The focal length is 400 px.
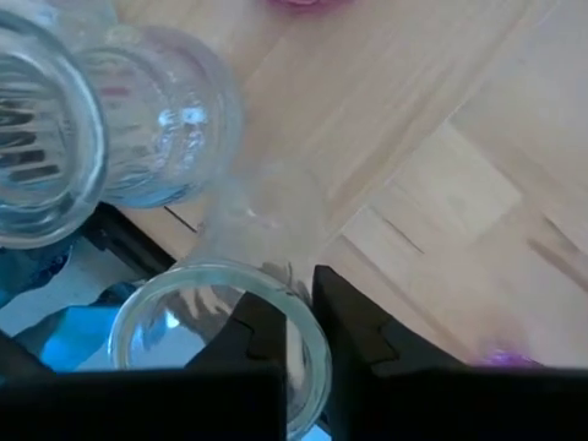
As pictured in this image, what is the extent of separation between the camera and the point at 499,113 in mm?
245

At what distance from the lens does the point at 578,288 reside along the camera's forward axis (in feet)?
0.908

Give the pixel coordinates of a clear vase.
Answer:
[219, 337]

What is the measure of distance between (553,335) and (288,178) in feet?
0.721

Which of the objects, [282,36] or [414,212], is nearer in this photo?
[282,36]

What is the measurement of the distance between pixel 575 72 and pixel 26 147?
27.5 cm

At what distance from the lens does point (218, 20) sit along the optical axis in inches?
7.67

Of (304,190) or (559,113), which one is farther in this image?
(559,113)

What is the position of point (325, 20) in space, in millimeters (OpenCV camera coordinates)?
(15, -96, 193)

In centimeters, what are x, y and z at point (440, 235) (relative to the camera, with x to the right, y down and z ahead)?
(9.5, 1.0, 27.0)

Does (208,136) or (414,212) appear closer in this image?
(208,136)

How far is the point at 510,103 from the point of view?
244 millimetres

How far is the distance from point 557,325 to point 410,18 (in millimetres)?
228

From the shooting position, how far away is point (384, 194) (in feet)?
0.863

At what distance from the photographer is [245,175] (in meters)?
0.214

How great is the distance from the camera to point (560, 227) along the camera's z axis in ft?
0.869

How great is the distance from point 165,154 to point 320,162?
101 mm

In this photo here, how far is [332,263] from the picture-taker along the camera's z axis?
0.280 metres
